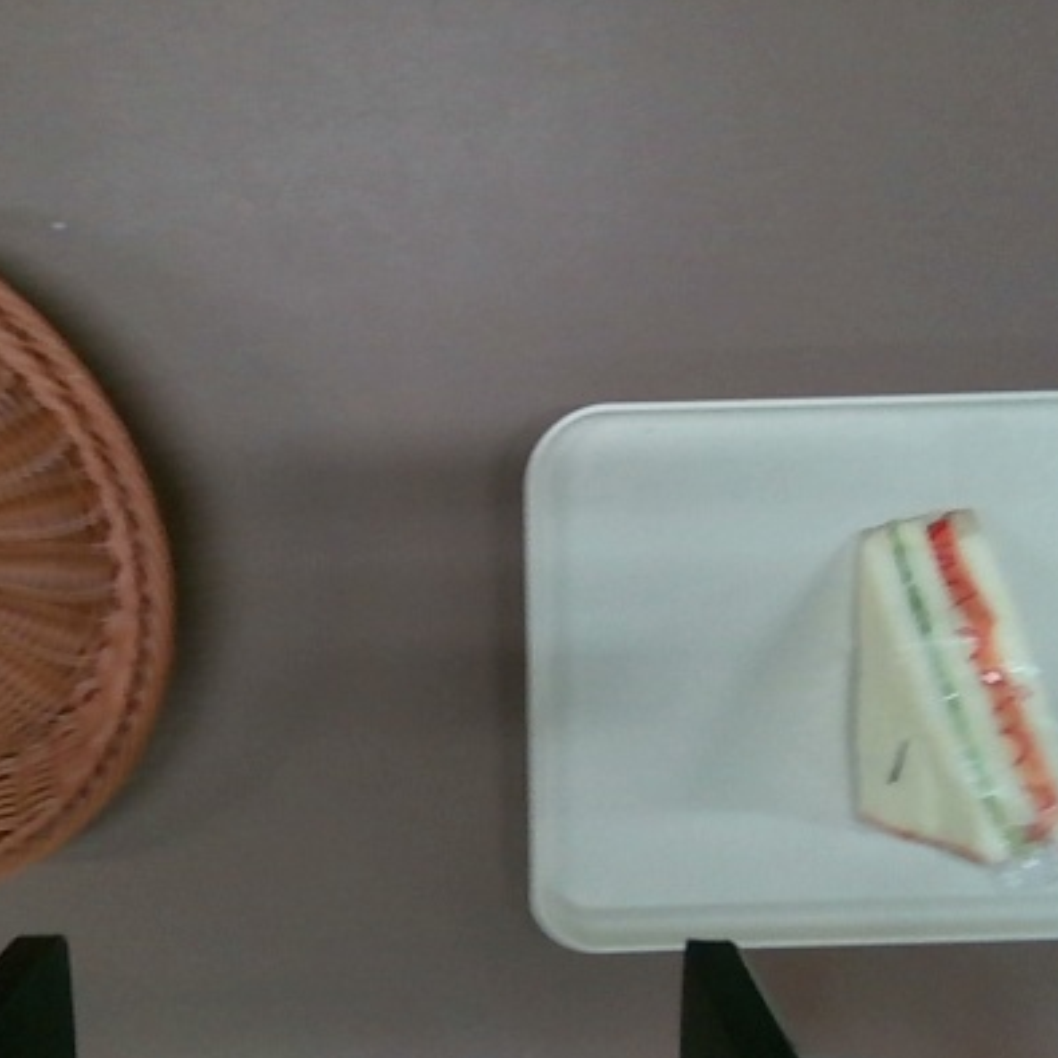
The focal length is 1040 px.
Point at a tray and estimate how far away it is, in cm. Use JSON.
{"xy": [670, 764], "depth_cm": 48.9}
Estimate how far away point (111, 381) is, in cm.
43.6
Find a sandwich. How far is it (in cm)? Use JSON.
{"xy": [960, 684], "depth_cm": 41.1}
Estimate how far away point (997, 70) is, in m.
0.397
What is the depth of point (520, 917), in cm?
51.7
